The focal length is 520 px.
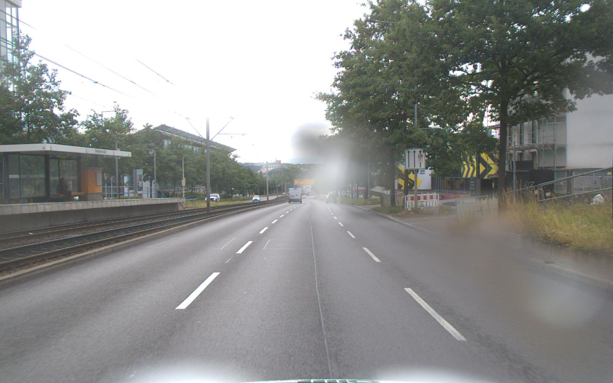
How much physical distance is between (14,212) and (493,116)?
61.4ft

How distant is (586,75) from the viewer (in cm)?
1472

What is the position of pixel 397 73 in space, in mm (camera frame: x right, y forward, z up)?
(3105, 18654, 3948)

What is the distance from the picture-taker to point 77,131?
5721cm

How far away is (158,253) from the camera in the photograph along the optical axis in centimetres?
1205

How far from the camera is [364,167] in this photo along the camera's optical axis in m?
65.1

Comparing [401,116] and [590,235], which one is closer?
[590,235]

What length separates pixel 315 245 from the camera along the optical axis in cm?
1441

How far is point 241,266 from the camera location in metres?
10.2

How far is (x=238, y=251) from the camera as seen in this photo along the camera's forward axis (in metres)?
12.8

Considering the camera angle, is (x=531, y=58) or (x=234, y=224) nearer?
(x=531, y=58)

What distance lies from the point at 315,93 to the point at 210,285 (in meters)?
36.1

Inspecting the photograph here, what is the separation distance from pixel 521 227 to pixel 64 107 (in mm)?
45964

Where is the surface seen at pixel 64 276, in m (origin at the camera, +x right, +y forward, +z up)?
(-4.20, 8.79, -1.44)

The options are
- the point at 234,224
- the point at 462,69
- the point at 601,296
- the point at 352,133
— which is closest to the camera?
the point at 601,296

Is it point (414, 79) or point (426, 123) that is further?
point (426, 123)

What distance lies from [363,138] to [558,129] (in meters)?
13.4

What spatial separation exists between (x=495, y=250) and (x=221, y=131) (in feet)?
102

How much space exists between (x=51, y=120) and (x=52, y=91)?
13.0ft

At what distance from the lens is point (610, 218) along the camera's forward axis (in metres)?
11.9

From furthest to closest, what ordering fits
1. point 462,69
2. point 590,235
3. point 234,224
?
point 234,224 → point 462,69 → point 590,235

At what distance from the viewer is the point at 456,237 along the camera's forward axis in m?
17.2

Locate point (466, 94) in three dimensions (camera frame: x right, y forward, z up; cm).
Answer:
(606, 2018, 349)
